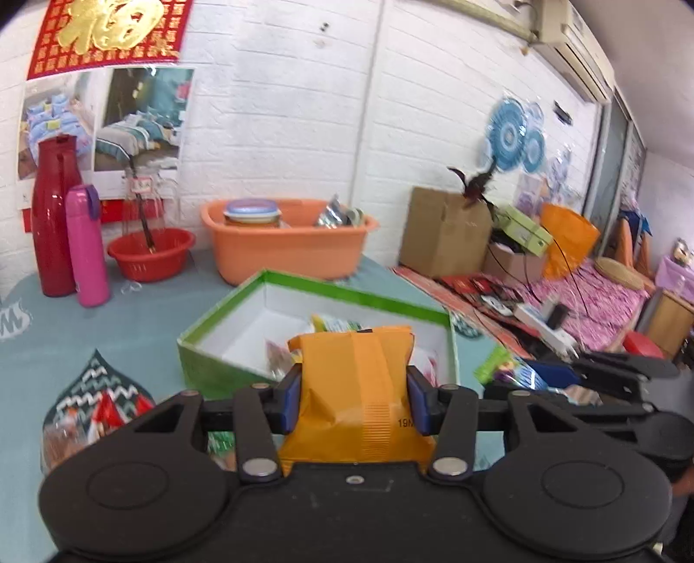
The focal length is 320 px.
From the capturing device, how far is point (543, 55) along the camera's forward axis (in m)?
0.935

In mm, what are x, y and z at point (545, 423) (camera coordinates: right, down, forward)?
(58, 39, 80)

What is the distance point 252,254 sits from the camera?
50.8cm

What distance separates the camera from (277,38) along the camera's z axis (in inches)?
21.08

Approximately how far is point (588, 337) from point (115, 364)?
1098 mm

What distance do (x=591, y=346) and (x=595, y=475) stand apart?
36.32 inches

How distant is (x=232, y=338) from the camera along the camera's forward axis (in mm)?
401

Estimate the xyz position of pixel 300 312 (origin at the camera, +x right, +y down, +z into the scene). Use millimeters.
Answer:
(-83, 24, 480)

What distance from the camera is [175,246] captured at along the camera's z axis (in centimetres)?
60.2

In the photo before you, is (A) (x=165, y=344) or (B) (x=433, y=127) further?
(B) (x=433, y=127)

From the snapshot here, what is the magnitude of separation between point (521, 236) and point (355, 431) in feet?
3.529

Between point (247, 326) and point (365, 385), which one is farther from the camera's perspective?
point (247, 326)

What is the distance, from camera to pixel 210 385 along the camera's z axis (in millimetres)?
295

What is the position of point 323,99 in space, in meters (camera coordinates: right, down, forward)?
(-0.079, -0.476, 0.672)

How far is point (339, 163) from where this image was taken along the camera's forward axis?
2.558 feet

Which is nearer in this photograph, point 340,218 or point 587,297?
point 340,218

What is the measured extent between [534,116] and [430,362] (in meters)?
1.297

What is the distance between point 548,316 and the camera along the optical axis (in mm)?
730

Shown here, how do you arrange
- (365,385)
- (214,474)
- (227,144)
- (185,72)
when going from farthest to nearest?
(227,144)
(185,72)
(365,385)
(214,474)

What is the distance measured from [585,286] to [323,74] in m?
1.376

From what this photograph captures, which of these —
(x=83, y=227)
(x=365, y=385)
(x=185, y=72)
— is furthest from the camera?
(x=185, y=72)

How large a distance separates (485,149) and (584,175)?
1.139m

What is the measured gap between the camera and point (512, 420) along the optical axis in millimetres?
82
